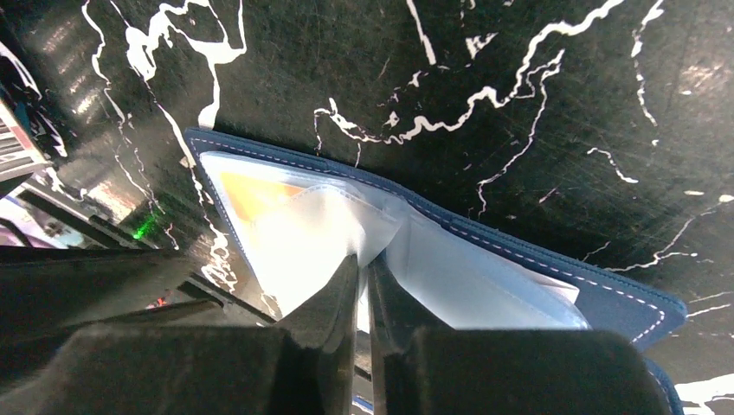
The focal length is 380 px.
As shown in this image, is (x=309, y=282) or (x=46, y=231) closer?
(x=309, y=282)

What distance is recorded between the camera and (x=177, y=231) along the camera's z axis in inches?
8.87

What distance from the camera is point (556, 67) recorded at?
0.239 feet

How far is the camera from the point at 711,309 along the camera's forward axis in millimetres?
100

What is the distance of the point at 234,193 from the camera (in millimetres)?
151

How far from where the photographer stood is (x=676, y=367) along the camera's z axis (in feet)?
0.402

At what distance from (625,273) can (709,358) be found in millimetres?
44

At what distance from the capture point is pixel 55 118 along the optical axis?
7.21 inches

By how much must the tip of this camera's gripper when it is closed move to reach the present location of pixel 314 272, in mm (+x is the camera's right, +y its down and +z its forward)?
(-21, 8, 15)

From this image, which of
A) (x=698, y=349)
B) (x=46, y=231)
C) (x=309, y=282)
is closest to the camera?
(x=698, y=349)

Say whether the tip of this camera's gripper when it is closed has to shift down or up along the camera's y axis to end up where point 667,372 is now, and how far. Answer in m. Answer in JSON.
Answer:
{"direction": "down", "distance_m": 0.036}

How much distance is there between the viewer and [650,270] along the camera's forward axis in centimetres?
9.9

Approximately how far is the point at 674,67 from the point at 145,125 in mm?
170

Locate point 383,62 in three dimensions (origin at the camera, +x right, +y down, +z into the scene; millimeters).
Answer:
(4, -35, 88)

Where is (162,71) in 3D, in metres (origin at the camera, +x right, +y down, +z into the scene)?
(-0.068, -0.047, 0.124)

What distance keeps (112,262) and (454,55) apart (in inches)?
4.99

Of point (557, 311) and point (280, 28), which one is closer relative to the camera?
point (280, 28)

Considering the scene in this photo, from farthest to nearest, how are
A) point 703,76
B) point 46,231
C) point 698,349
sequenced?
1. point 46,231
2. point 698,349
3. point 703,76

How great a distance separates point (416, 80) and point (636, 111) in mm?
45

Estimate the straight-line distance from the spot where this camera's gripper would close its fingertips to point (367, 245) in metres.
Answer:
0.021

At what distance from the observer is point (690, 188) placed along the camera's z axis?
7.9cm

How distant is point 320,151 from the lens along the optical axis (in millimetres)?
119

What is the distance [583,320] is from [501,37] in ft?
0.287

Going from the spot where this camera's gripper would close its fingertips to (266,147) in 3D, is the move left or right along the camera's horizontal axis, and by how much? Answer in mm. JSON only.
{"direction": "left", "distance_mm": 32}

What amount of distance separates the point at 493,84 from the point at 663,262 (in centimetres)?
6.5

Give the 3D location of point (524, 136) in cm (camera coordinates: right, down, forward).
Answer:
(3.6, -1.7, 8.6)

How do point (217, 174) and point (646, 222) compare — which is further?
point (217, 174)
